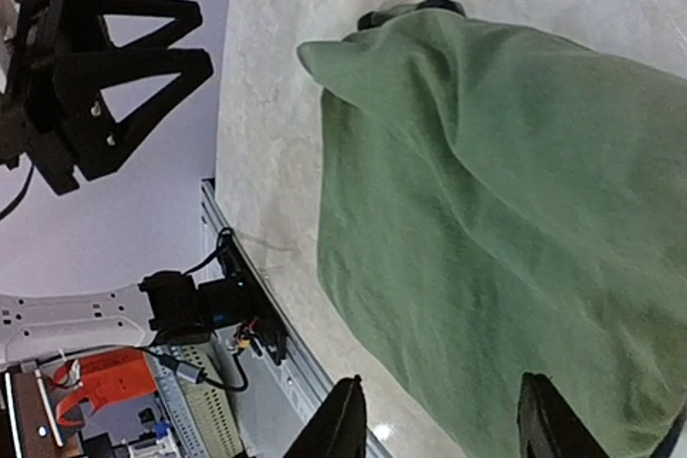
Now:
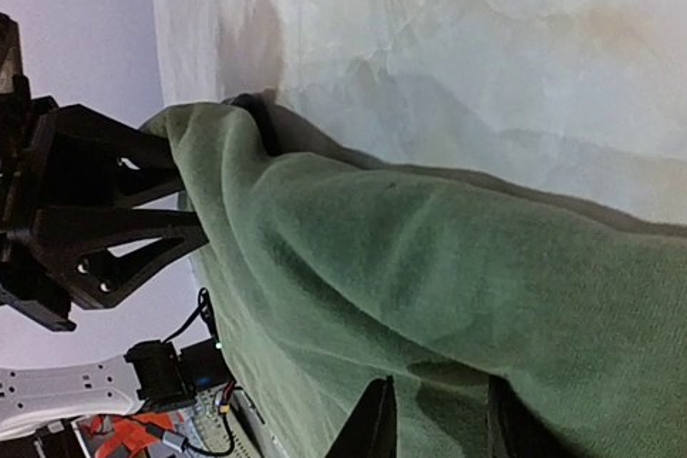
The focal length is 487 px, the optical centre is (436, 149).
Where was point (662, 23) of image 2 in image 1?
out of view
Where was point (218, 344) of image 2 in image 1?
[244, 280]
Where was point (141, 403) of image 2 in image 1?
[154, 333]
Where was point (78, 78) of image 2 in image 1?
hidden
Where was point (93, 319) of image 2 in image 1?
[93, 253]
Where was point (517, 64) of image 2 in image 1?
out of view
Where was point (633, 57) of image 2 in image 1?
out of view
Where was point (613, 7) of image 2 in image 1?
out of view
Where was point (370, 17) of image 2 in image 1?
out of view
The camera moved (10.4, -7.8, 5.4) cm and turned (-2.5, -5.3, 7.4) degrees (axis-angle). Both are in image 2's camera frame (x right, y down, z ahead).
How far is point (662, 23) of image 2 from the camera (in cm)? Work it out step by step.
In image 1: out of view, so can't triangulate
Estimated depth ≈ 6.5 cm
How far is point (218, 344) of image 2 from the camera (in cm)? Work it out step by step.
In image 1: (244, 280)
Lens distortion: too large to triangulate
Estimated depth ≈ 54.2 cm
